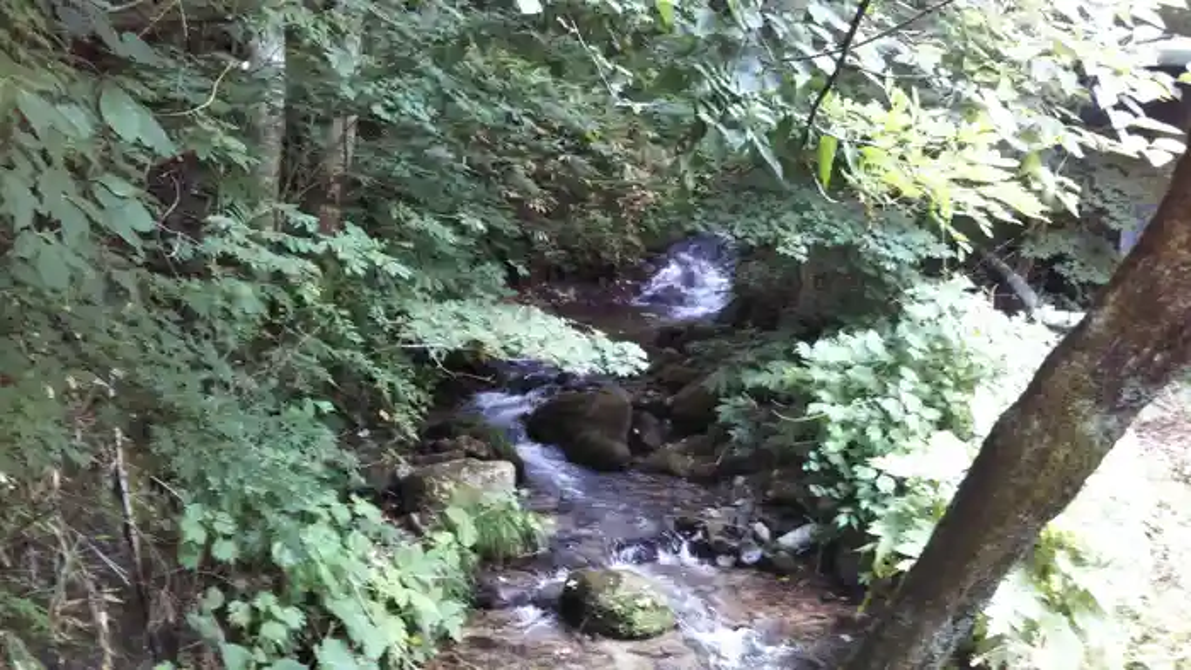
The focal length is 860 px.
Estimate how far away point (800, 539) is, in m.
5.684
